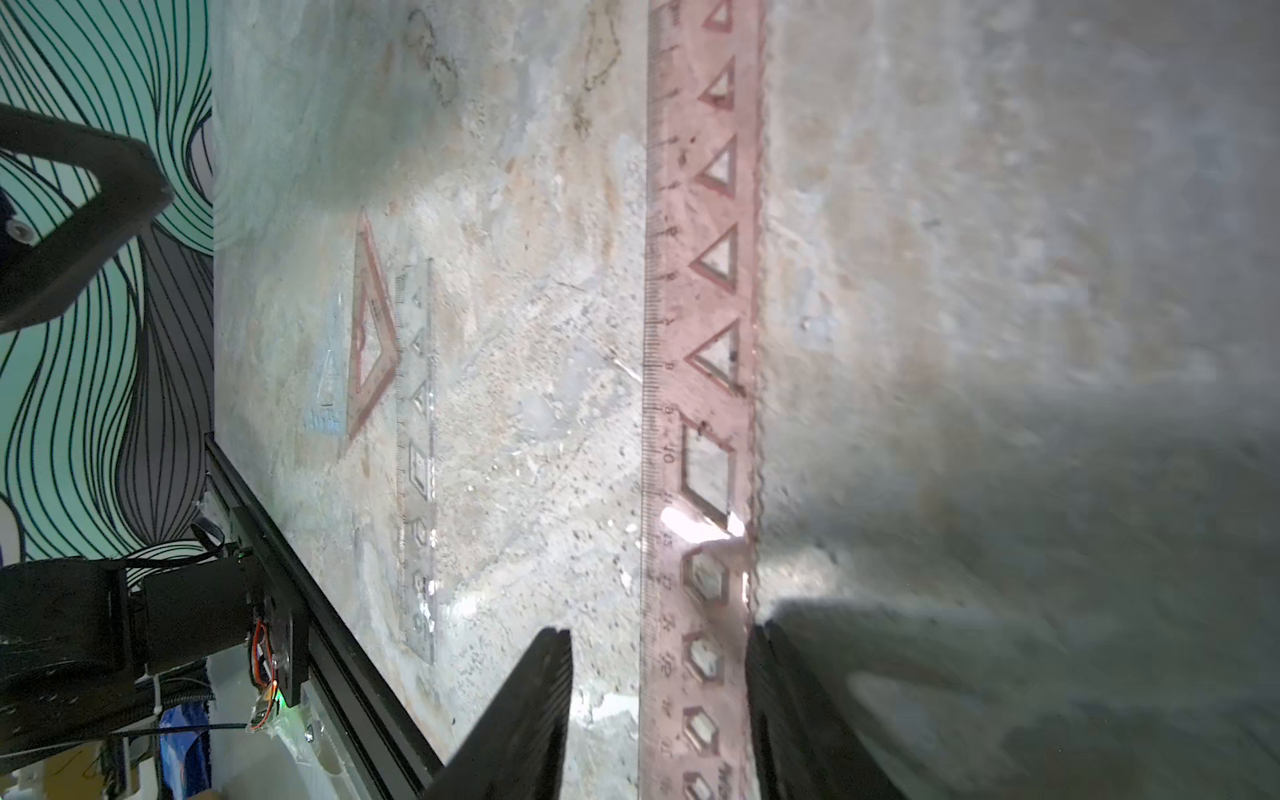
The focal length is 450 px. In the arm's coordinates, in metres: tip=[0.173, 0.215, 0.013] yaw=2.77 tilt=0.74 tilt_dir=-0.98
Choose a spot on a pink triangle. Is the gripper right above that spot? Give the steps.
Pink triangle: at (371, 332)
Where the gripper would land: (690, 620)
Offset right in the image ≈ -0.184 m
Offset up in the image ≈ 0.070 m
Image right, in the arm's axes = (cos(yaw), sin(yaw)) = (cos(2.77), sin(2.77)) = (-0.932, 0.363)
Image up, in the arm's axes = (-sin(yaw), cos(yaw)) = (-0.363, -0.932)
Move = offset right × image right + offset up × image up = -0.184 × (-0.932, 0.363) + 0.070 × (-0.363, -0.932) = (0.146, -0.132) m
Goal = tip + move = (0.173, 0.215) + (0.146, -0.132) = (0.319, 0.083) m
Length of the move = √(0.146² + (-0.132)²) = 0.197 m
Lined up (within 0.02 m)? 0.197 ≥ 0.02, so no
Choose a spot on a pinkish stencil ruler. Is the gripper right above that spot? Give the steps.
Pinkish stencil ruler: at (700, 347)
Where the gripper would land: (690, 620)
Offset right in the image ≈ 0.001 m
Offset up in the image ≈ 0.060 m
Image right, in the arm's axes = (cos(yaw), sin(yaw)) = (cos(2.77), sin(2.77)) = (-0.932, 0.363)
Image up, in the arm's axes = (-sin(yaw), cos(yaw)) = (-0.363, -0.932)
Move = offset right × image right + offset up × image up = 0.001 × (-0.932, 0.363) + 0.060 × (-0.363, -0.932) = (-0.023, -0.056) m
Goal = tip + move = (0.173, 0.215) + (-0.023, -0.056) = (0.150, 0.159) m
Length of the move = √((-0.023)² + (-0.056)²) = 0.061 m
Lined up (within 0.02 m)? 0.061 ≥ 0.02, so no
